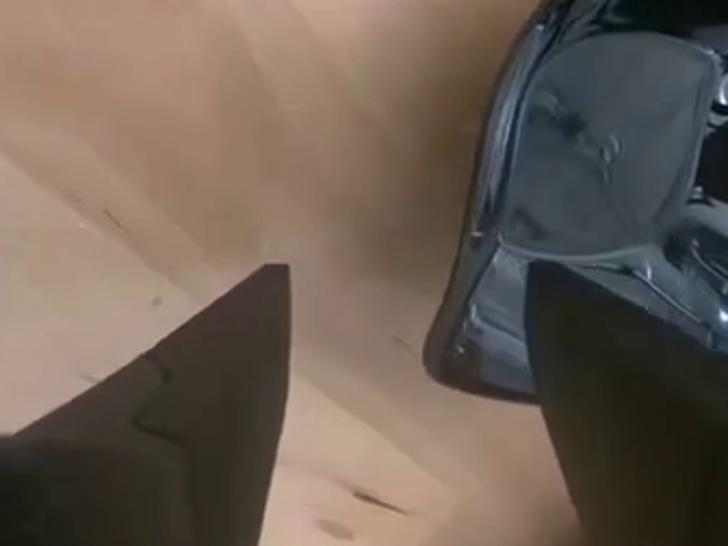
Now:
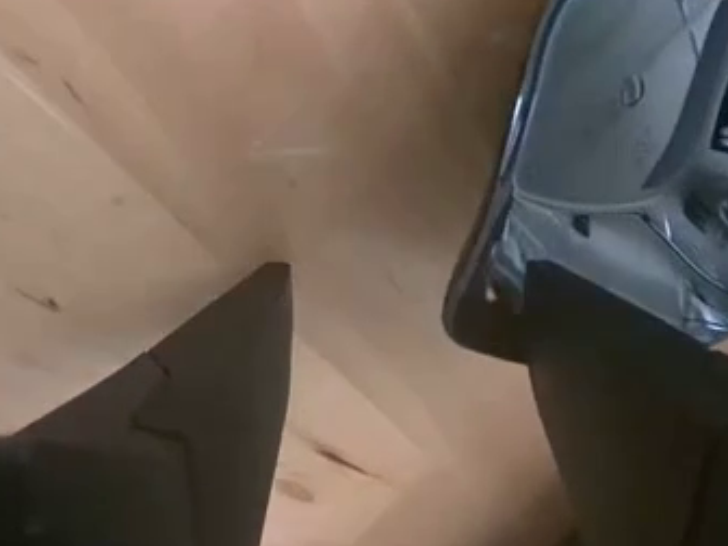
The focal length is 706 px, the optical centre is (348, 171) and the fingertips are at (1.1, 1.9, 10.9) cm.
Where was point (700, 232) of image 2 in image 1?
[677, 270]
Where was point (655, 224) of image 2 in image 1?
[636, 269]
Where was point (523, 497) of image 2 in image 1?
[557, 531]
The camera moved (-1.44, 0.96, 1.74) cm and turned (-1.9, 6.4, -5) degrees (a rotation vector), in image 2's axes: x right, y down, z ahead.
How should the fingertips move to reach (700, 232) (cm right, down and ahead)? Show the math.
Same point in image 1: (677, 270)
Lens distortion: small
Corrected for the turn = (677, 270) rotated by (1.9, -6.4, 5) degrees = (576, 266)
Parallax in x = 576 − 700 = -124 px
Pixels from centre = 576 − 348 = 228 px
Depth = (focal length × move right − pixels from centre × move ahead) / parallax = (706 × (-1.44) − 228 × 1.74) / (-124) = (-1016.64 − 396.72) / (-124) = -1413.36 / (-124) = 11.4 cm
Right of the camera = (x − centre x) × depth / focal length = (700 − 348) × 11.4 / 706 = 5.7 cm
Down from the camera = (y − centre y) × depth / focal length = (232 − 171) × 11.4 / 706 = 1.0 cm
Offset = (right, down, depth) − fingertips = (5.7, 1.0, 11.4) − (1.1, 1.9, 10.9) = (4.6, -0.9, 0.5) cm
Would closing now pinch that exact spot? maybe
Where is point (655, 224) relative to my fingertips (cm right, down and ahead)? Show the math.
Same point in image 1: (636, 269)
Lens distortion: small
Corrected for the turn = (636, 269) rotated by (1.9, -6.4, 5) degrees = (539, 262)
Parallax in x = 539 − 655 = -116 px
Pixels from centre = 539 − 348 = 191 px
Depth = (focal length × move right − pixels from centre × move ahead) / parallax = (706 × (-1.44) − 191 × 1.74) / (-116) = (-1016.64 − 332.34) / (-116) = -1348.98 / (-116) = 11.6 cm
Right of the camera = (x − centre x) × depth / focal length = (655 − 348) × 11.6 / 706 = 5.0 cm
Down from the camera = (y − centre y) × depth / focal length = (224 − 171) × 11.6 / 706 = 0.9 cm
Offset = (right, down, depth) − fingertips = (5.0, 0.9, 11.6) − (1.1, 1.9, 10.9) = (3.9, -1.0, 0.7) cm
Would closing now pinch that exact spot? maybe
